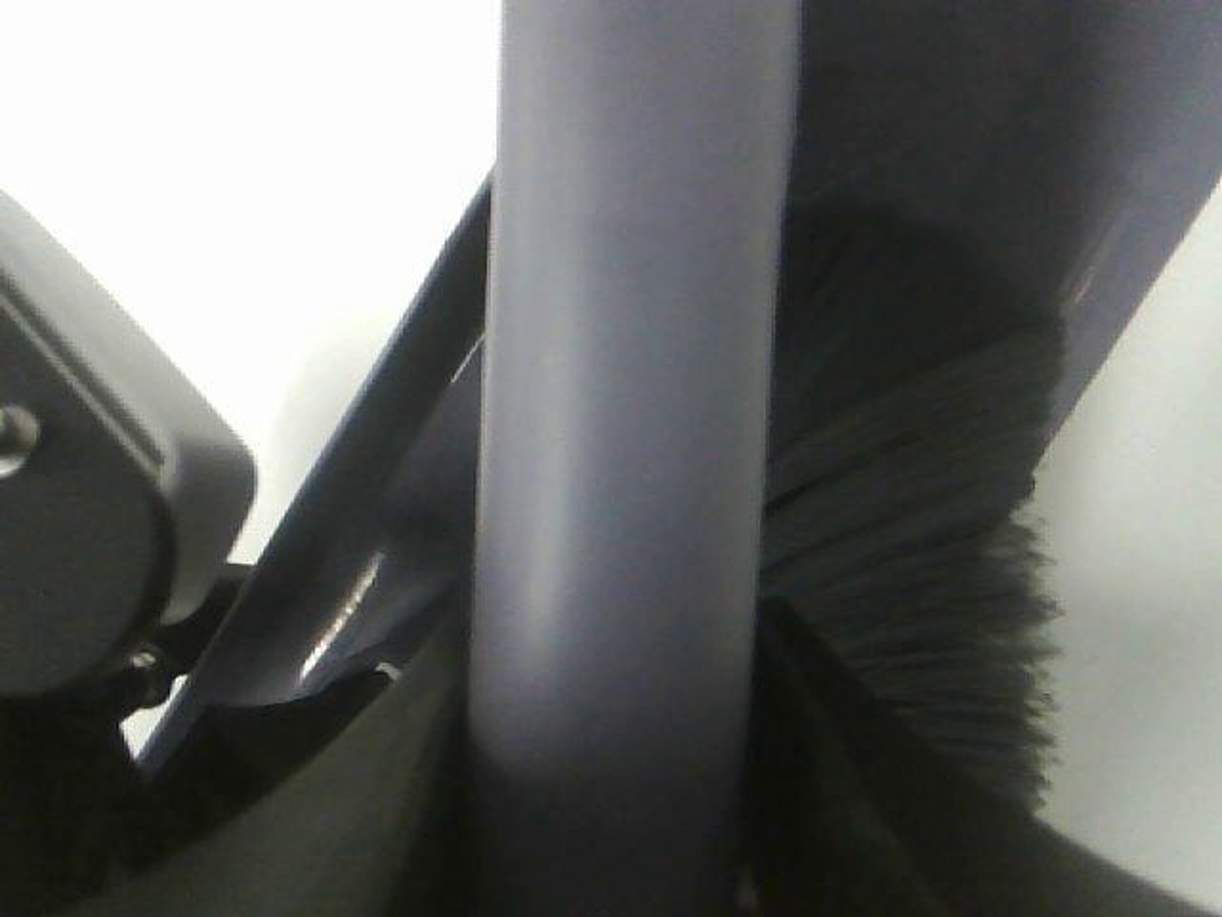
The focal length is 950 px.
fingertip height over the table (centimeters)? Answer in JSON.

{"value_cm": 5.5}

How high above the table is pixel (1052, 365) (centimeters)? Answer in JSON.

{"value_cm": 0.0}

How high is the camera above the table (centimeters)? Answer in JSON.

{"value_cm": 15.6}

